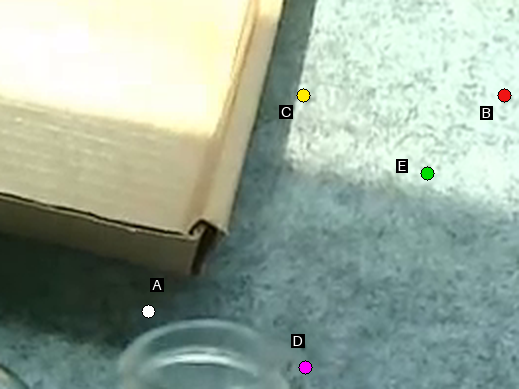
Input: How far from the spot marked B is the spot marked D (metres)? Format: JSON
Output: {"answer_m": 0.103}
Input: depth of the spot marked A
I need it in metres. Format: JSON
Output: {"answer_m": 0.230}
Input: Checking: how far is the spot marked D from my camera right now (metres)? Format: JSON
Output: {"answer_m": 0.230}
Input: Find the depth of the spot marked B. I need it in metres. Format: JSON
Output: {"answer_m": 0.268}
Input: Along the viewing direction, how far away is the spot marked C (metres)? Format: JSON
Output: {"answer_m": 0.259}
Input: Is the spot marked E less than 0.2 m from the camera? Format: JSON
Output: {"answer": false}
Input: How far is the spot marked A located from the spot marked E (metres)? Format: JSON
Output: {"answer_m": 0.089}
